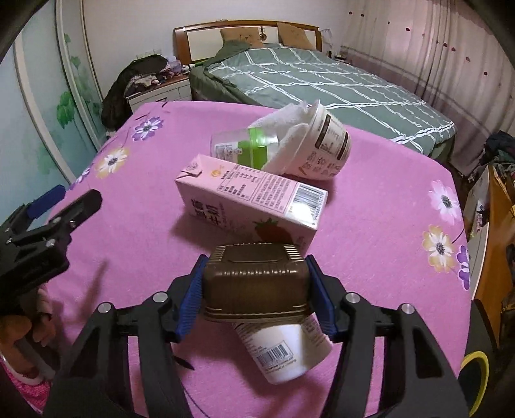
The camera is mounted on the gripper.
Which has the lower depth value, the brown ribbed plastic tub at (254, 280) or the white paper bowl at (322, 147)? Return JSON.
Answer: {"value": "brown ribbed plastic tub"}
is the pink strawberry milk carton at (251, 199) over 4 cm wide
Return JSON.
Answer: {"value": true}
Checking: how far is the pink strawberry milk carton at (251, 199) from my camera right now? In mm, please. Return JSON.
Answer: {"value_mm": 142}
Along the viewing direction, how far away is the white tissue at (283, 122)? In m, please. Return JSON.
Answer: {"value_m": 0.232}
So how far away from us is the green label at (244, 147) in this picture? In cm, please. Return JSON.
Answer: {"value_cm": 19.1}
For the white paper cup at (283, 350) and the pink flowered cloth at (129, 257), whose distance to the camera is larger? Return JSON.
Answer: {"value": "pink flowered cloth"}
